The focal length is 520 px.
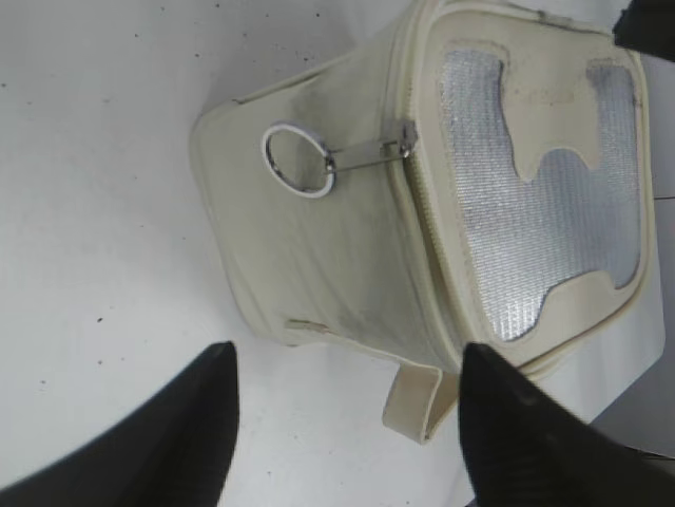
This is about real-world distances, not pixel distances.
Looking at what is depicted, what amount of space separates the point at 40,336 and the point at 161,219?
0.070 metres

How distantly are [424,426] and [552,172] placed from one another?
0.166 metres

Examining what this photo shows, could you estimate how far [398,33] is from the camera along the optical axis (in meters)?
0.155

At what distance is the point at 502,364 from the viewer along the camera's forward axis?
104mm

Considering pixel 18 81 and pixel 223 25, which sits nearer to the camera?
pixel 18 81

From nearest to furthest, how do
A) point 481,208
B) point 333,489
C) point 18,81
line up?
point 481,208 → point 18,81 → point 333,489

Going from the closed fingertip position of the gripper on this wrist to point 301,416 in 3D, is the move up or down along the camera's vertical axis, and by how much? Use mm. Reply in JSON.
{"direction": "down", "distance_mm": 68}

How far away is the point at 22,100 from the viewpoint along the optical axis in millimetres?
207

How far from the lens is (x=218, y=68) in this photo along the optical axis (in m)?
0.266

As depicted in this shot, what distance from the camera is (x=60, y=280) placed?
0.215 metres

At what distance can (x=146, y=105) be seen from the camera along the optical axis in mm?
241

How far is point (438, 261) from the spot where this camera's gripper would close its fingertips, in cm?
5.4

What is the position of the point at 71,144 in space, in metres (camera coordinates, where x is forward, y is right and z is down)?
(0.219, -0.111, -0.038)

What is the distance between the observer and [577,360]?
1.779ft

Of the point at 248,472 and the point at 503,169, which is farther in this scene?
the point at 248,472

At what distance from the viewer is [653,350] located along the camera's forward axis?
0.704 metres

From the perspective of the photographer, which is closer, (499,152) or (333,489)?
(499,152)

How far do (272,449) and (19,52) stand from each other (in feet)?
0.731

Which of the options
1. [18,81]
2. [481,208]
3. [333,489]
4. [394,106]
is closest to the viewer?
[394,106]

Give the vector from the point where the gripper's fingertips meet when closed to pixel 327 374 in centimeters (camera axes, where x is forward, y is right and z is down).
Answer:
(19.2, -0.9, 4.8)

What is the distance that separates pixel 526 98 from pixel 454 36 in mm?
48

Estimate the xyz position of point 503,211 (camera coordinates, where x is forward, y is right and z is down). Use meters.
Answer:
(0.187, 0.060, -0.009)

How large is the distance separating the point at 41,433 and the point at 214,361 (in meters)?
0.151

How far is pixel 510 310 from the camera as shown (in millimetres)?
189

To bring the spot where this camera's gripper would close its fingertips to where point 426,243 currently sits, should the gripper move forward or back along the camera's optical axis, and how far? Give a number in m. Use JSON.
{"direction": "forward", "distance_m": 0.036}

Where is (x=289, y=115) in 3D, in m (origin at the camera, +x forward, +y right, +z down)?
(0.182, -0.017, -0.042)

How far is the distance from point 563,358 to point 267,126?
15.2 cm
